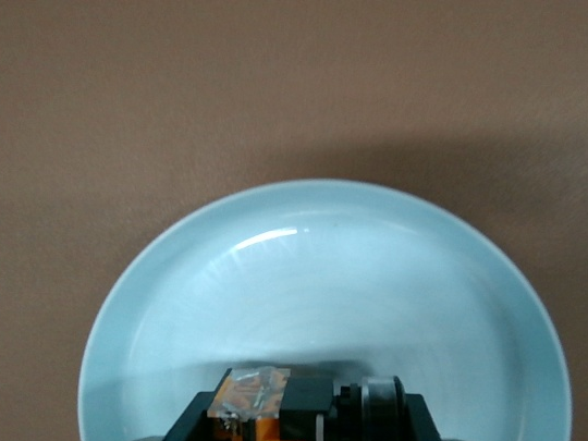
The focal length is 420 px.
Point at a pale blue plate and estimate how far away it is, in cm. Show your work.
Location: (352, 280)
Opposite edges: (95, 322), (552, 327)
Span in the image = sqrt((552 - 95)^2 + (327 - 322)^2) = 457 px
Real span ≈ 16.4 cm
Depth = focal length * real span / span in the image = 420 * 16.4 / 457 = 15.1 cm
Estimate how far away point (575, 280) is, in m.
0.162
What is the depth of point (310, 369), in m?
0.165
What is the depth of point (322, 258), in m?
0.155
